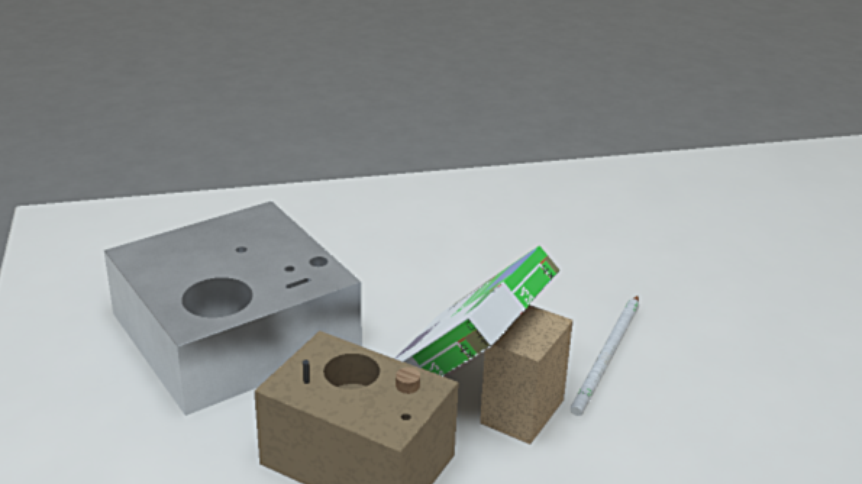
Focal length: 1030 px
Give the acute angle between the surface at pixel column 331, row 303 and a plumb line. 0 deg
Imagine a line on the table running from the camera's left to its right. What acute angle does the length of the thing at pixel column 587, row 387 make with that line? 65 deg
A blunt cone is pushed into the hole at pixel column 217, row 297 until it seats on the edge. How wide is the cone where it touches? 2 inches
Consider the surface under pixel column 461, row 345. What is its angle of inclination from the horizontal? 90 deg
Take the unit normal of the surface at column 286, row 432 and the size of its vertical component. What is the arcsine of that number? 0 deg
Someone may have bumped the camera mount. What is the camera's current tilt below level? 32 deg
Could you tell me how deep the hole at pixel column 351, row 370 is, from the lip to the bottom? 1 inch
